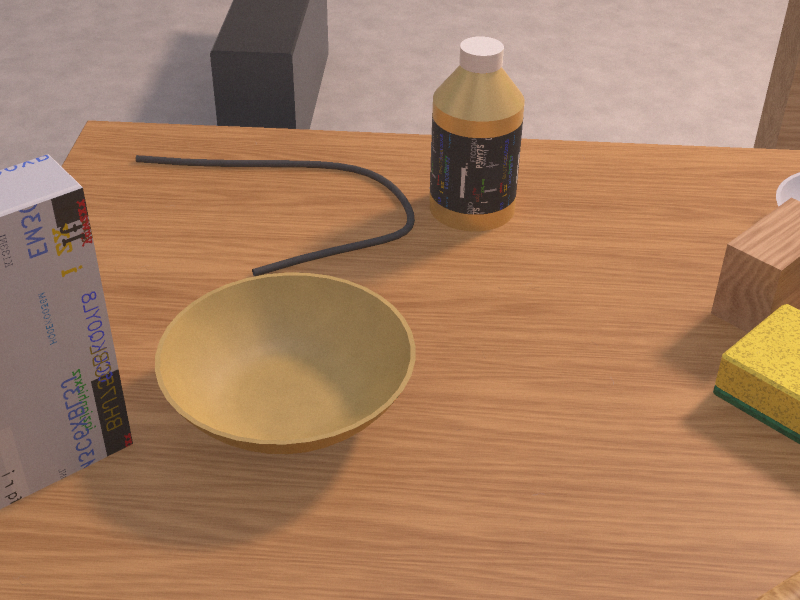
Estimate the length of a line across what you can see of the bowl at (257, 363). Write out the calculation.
True size ≈ 14.9 cm
Edges: (155, 363), (414, 363)
Apparent size = 414 - 155 = 259 px
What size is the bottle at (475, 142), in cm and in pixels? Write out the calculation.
True size ≈ 14.0 cm
Edges: (469, 230), (483, 37)
Apparent size = sqrt((483 - 469)^2 + (230 - 37)^2) = 194 px
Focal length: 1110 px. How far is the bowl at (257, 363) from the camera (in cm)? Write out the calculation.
Distance from the camera = focal length * true size / apparent size = 1110 * 14.9 / 259 = 63.9 cm
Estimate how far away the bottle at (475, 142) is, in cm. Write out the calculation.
Distance from the camera = focal length * true size / apparent size = 1110 * 14.0 / 194 = 80.1 cm
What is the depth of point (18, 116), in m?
2.39
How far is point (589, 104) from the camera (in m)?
2.46
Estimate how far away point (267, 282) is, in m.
0.71
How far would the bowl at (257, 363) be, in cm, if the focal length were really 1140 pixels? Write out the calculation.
Distance from the camera = focal length * true size / apparent size = 1140 * 14.9 / 259 = 65.6 cm
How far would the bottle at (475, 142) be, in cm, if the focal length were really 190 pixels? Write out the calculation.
Distance from the camera = focal length * true size / apparent size = 190 * 14.0 / 194 = 13.7 cm
